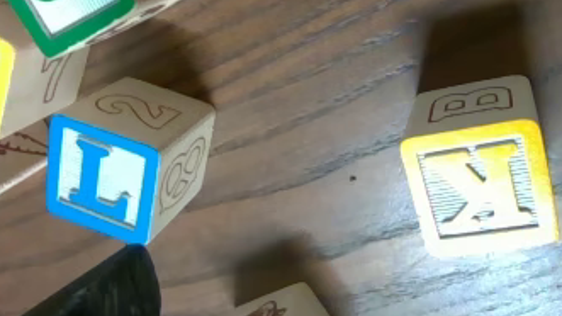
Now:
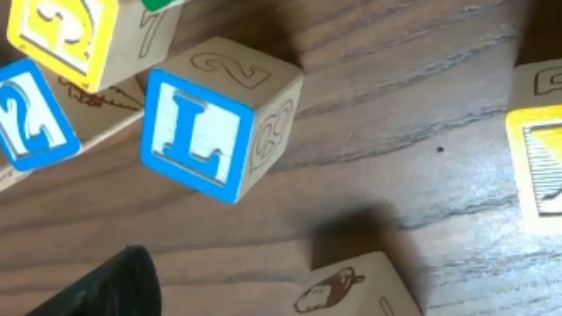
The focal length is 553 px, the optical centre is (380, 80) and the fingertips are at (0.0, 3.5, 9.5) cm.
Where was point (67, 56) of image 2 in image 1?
out of view
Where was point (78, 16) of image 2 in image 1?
out of view
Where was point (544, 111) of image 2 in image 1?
[436, 138]
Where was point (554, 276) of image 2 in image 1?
[470, 294]
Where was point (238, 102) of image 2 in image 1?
[143, 143]
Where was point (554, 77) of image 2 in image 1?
[448, 104]
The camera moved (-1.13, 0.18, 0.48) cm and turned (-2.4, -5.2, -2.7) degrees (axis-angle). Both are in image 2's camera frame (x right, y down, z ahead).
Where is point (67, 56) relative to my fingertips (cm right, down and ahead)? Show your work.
In image 1: out of view, so can't triangulate
Depth: about 14.3 cm
Right of the camera = (x - centre x) * depth / focal length = (67 - 380) * 14.3 / 553 = -8.1 cm
Down from the camera = (y - centre y) * depth / focal length = (56 - 80) * 14.3 / 553 = -0.6 cm
From the fingertips = (right, down, depth) - fingertips = (-8.1, -0.6, 14.3) - (0.0, 3.5, 9.5) = (-8.1, -4.1, 4.8) cm
Between the fingers? no
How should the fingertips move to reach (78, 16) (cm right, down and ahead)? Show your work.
In image 1: out of view, so can't triangulate
Depth: about 13.7 cm
Right of the camera = (x - centre x) * depth / focal length = (78 - 380) * 13.7 / 553 = -7.5 cm
Down from the camera = (y - centre y) * depth / focal length = (16 - 80) * 13.7 / 553 = -1.6 cm
From the fingertips = (right, down, depth) - fingertips = (-7.5, -1.6, 13.7) - (0.0, 3.5, 9.5) = (-7.5, -5.1, 4.2) cm
Between the fingers? no
